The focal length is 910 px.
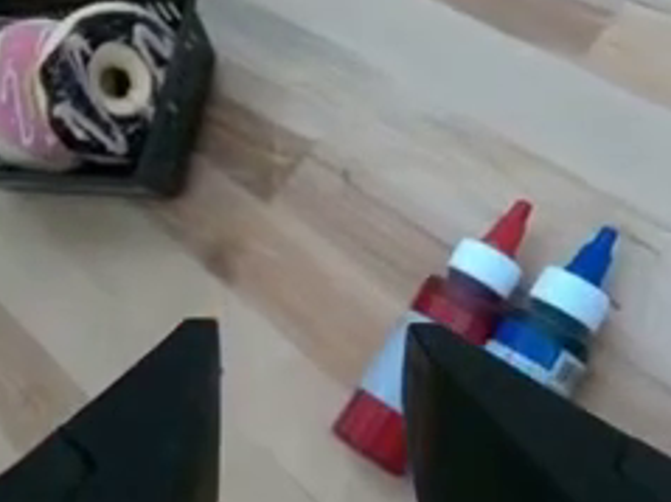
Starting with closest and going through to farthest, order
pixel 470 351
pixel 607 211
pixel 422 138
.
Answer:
pixel 470 351 → pixel 607 211 → pixel 422 138

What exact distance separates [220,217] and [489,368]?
37.9 centimetres

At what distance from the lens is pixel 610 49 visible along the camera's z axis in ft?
1.369

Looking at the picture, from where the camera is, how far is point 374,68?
0.462 m

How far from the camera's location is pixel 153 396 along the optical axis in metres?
0.083

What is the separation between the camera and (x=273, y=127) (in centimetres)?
47.3

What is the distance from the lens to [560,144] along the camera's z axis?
16.19 inches

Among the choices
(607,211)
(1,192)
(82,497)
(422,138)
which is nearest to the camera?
(82,497)

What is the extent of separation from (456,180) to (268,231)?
3.71 inches

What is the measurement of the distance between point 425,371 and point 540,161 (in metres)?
0.330

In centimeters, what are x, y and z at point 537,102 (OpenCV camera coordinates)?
(9.0, -6.8, 42.2)

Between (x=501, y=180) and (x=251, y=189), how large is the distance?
126mm

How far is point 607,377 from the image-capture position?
1.215 feet

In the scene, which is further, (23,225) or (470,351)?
(23,225)

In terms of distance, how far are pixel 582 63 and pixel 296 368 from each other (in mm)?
188

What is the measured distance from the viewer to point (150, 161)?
0.444m

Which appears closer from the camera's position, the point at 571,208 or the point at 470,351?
the point at 470,351

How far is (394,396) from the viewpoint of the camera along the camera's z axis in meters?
0.366

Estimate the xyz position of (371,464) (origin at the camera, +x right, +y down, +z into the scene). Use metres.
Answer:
(0.013, 0.083, 0.369)

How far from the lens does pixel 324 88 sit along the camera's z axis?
469 millimetres

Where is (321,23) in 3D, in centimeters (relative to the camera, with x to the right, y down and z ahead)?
(-0.8, -12.1, 48.4)

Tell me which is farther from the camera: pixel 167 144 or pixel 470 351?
pixel 167 144

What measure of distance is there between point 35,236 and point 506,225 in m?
0.271
